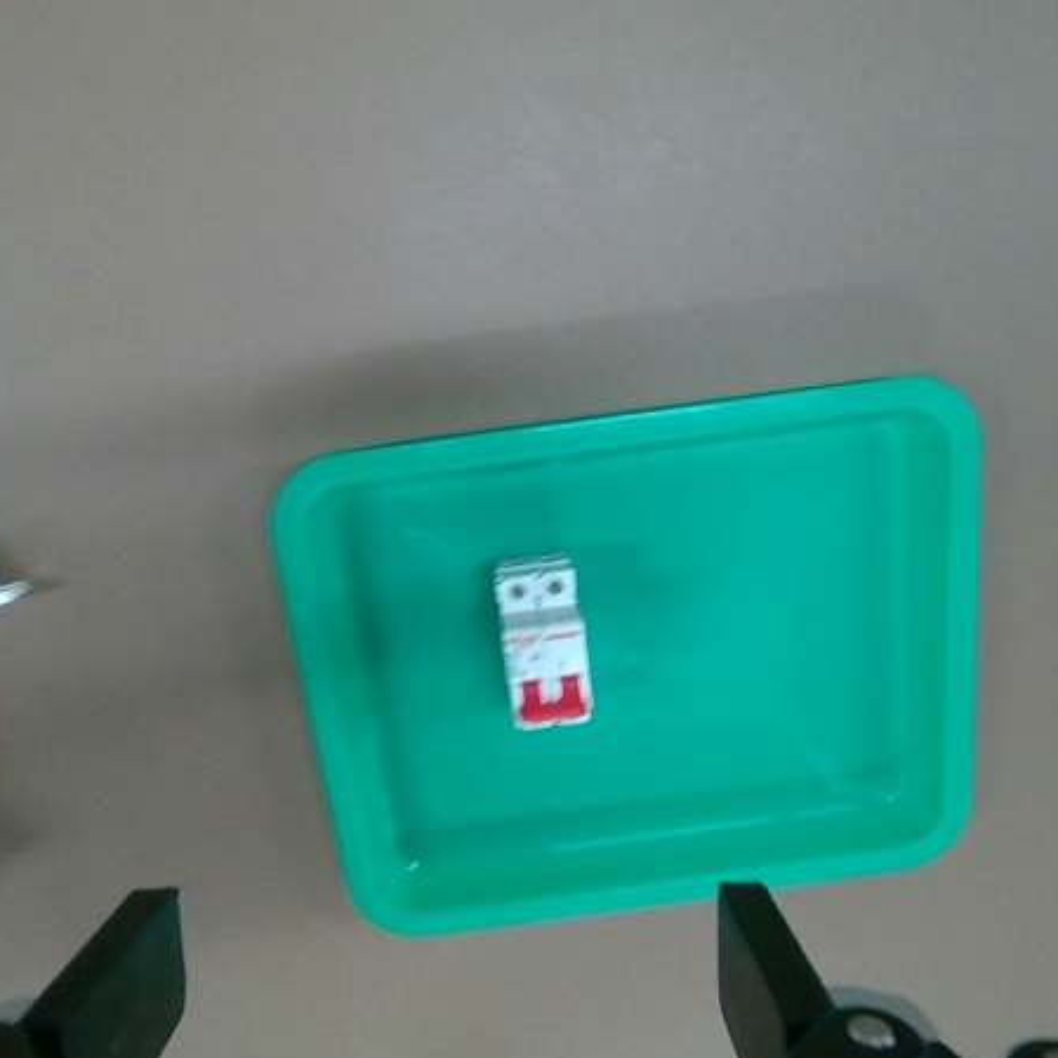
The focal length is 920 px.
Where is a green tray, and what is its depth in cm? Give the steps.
Location: (366, 896)
Edge pixels: (307, 704), (975, 615)
Apparent size = sqrt((975 - 307)^2 + (704 - 615)^2) = 674 px
Physical size: about 33.4 cm
Depth = focal length * physical size / apparent size = 920 * 33.4 / 674 = 45.6 cm
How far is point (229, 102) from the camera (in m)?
0.390
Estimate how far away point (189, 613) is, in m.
0.459
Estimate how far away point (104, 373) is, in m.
0.422
